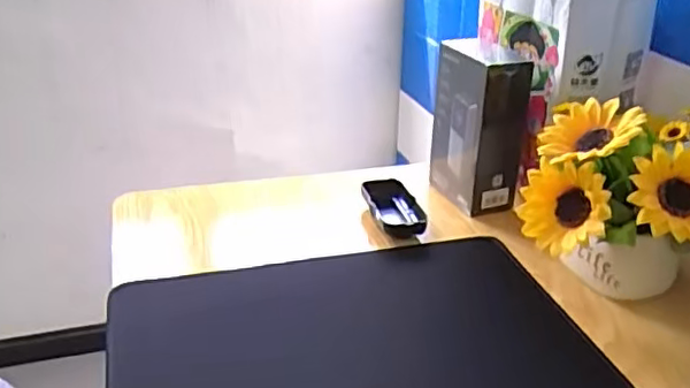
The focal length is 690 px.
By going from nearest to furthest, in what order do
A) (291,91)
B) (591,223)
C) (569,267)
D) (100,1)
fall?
1. (591,223)
2. (569,267)
3. (100,1)
4. (291,91)

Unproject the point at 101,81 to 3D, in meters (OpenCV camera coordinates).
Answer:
(-0.547, -0.254, 1.611)

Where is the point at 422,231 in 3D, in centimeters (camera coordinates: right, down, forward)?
(8.4, 4.1, 73.6)

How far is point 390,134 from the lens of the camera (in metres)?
1.648

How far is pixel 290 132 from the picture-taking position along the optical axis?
1688mm

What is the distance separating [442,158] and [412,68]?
0.730 m

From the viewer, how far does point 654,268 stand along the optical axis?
0.639m

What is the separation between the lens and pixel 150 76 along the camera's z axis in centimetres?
163.2

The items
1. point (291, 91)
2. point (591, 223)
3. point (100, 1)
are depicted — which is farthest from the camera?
point (291, 91)

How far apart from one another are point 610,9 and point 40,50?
1.278m

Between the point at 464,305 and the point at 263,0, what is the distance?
1138mm

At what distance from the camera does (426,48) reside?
1470mm

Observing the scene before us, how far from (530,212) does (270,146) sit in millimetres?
1124

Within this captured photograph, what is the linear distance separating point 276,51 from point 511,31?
3.129 ft

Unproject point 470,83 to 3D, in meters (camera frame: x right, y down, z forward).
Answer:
(0.140, -0.123, 0.763)

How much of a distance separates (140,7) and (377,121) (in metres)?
0.584

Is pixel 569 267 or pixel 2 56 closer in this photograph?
pixel 569 267

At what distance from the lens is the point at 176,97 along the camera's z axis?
5.450 ft

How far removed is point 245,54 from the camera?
65.63 inches

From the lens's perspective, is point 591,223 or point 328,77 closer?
point 591,223

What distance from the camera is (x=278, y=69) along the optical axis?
5.499 ft

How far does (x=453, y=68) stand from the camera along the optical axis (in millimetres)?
784

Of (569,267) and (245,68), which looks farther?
(245,68)
